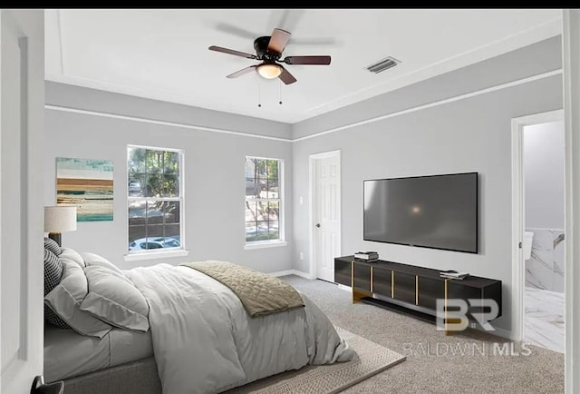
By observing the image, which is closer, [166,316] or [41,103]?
[41,103]

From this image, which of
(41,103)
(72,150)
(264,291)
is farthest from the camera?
(72,150)

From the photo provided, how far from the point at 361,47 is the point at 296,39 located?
1.87 ft

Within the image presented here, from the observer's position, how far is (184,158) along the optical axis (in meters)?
4.79

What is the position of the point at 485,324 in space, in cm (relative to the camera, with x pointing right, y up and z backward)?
(178, -116, -319)

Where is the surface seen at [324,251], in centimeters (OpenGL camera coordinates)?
(54, -83, -539)

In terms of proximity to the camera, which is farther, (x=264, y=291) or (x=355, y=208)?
(x=355, y=208)

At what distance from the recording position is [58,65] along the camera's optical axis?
340cm

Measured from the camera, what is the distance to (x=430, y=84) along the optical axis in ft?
12.4

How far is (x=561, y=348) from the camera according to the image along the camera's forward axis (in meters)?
2.91

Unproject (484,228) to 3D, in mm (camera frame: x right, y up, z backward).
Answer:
(1840, -296, -3314)

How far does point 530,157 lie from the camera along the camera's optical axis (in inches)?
196

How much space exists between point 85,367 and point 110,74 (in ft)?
9.67

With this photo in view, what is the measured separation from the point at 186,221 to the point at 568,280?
4.56m

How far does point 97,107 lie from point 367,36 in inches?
126

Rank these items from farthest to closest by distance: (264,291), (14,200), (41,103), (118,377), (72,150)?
1. (72,150)
2. (264,291)
3. (118,377)
4. (41,103)
5. (14,200)

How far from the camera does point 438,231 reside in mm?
3652

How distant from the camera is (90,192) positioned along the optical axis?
13.4 feet

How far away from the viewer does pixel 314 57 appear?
277cm

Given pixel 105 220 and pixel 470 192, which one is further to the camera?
pixel 105 220

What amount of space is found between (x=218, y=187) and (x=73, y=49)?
246cm

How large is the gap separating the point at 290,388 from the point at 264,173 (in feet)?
12.4

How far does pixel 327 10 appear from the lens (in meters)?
0.53
